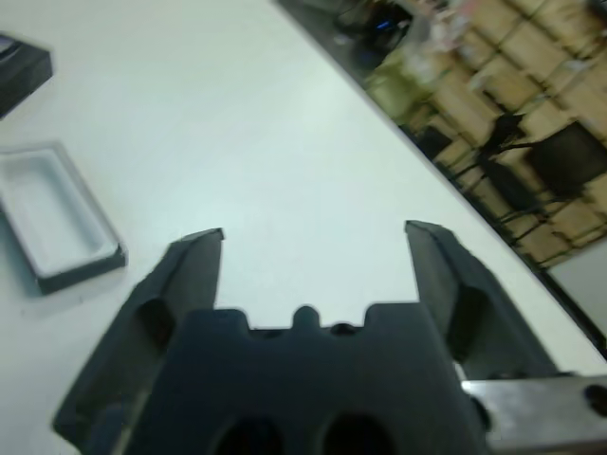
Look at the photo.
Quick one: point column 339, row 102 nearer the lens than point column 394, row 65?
yes

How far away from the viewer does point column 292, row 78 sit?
21.4 inches

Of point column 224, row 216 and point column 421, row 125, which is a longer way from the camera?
point column 421, row 125

